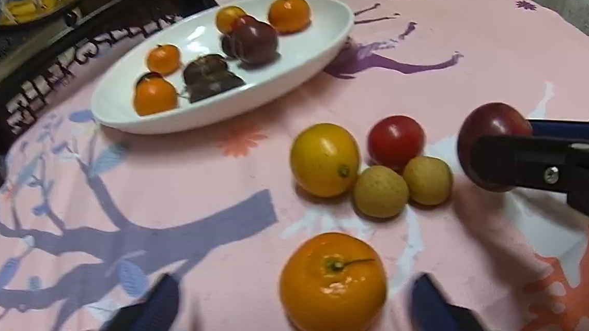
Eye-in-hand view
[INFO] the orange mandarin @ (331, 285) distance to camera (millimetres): 98
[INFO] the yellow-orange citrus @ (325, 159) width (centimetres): 3.4
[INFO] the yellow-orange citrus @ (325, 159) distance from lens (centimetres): 14.3
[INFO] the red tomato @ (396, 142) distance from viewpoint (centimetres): 15.5
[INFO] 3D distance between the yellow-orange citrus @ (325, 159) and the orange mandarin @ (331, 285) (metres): 0.063
